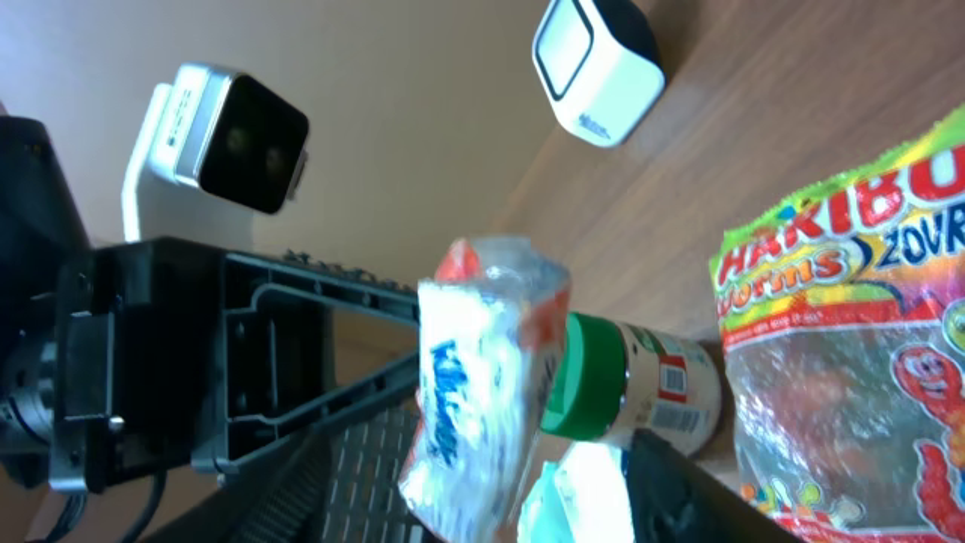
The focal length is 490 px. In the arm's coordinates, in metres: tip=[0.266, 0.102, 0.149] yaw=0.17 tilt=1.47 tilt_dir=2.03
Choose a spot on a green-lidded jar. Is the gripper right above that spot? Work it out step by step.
Green-lidded jar: at (638, 379)
Spot straight below the gripper: (476, 449)
Gap right in the image ≈ -0.073 m, after correcting for the viewing angle (in raw pixels, the point is right of the landing spot)
Gap up in the image ≈ 0.093 m
Image right, in the arm's axes = (cos(yaw), sin(yaw)) = (cos(0.17), sin(0.17)) = (0.986, 0.169)
Image up, in the arm's axes = (-sin(yaw), cos(yaw)) = (-0.169, 0.986)
Move = gap right × image right + gap up × image up = -0.073 × (0.986, 0.169) + 0.093 × (-0.169, 0.986) = (-0.088, 0.079) m
New position = tip + move = (0.266, 0.102) + (-0.088, 0.079) = (0.178, 0.181) m
Distance to move = √((-0.088)² + 0.079²) = 0.118 m
Lined up (within 0.02 m)? 0.118 ≥ 0.02, so no
